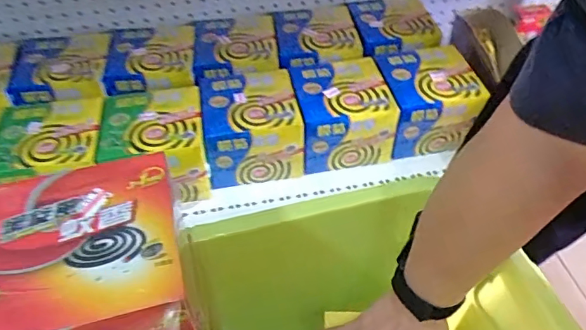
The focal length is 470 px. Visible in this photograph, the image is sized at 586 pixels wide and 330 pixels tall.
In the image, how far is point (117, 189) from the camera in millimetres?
340

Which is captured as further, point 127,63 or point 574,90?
point 127,63

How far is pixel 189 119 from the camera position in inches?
25.44

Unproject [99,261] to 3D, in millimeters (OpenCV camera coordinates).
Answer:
(-122, 60, 298)

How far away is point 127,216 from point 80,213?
0.106ft

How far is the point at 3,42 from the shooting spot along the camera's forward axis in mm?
784

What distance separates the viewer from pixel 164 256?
301 mm

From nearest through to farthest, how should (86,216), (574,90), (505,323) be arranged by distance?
(574,90) → (86,216) → (505,323)

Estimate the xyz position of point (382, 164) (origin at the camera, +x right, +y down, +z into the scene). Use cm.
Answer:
(13.7, -0.1, 72.9)

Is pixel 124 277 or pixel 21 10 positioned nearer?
pixel 124 277

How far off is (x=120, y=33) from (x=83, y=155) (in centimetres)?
28.8

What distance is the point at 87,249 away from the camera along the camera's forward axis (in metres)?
0.30

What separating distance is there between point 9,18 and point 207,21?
31.1 cm

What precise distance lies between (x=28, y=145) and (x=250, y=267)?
12.99 inches

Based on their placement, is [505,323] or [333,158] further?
[333,158]

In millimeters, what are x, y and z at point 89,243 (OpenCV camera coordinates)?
(-132, 51, 308)

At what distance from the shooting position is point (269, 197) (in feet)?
2.25

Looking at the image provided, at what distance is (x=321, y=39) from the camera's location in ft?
2.57

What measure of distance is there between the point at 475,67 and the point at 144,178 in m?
0.59

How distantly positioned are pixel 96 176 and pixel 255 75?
40.3 centimetres

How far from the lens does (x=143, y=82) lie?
0.72 metres

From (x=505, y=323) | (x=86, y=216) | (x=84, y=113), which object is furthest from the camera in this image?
(x=84, y=113)

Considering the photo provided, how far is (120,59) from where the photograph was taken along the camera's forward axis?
2.418ft
